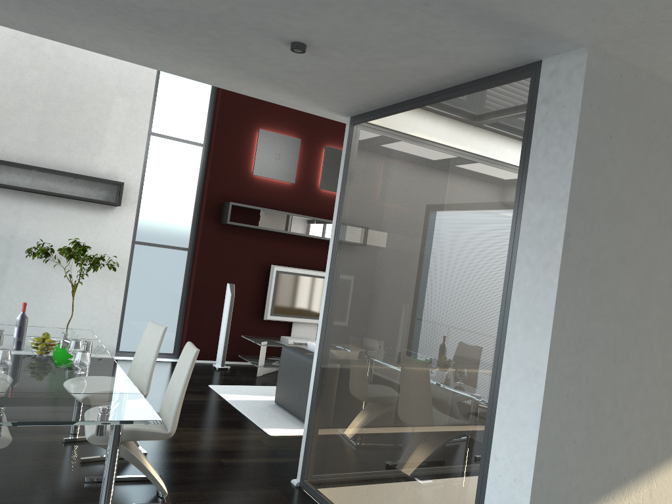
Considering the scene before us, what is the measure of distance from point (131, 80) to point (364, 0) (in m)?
6.00

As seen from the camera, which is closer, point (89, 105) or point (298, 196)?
point (89, 105)

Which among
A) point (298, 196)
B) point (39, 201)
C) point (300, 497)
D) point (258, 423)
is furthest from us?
point (298, 196)

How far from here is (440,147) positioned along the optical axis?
10.9 ft

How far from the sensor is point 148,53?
345cm

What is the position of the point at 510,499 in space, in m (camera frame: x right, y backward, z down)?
(0.77, -2.56, 1.09)

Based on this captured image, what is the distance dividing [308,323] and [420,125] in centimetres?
582

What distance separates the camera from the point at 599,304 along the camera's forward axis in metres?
2.64

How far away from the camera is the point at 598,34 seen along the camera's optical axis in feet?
7.88

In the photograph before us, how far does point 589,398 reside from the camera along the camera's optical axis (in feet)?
8.65

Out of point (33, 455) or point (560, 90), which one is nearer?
point (560, 90)

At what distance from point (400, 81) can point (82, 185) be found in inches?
200

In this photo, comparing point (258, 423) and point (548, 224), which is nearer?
point (548, 224)

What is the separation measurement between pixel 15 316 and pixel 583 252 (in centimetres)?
673

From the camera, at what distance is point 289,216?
27.7ft

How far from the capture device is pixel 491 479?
2.67m

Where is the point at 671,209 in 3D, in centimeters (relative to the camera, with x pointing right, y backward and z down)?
(166, -288, -21)

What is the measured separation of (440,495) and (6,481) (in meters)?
2.67

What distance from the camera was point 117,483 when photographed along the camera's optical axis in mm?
3799

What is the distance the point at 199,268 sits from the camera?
320 inches

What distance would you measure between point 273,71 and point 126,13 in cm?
90

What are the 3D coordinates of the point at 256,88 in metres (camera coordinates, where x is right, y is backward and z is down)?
(-0.53, -3.86, -1.09)

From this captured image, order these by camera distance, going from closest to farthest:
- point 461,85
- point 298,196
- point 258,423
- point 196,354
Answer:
1. point 461,85
2. point 196,354
3. point 258,423
4. point 298,196
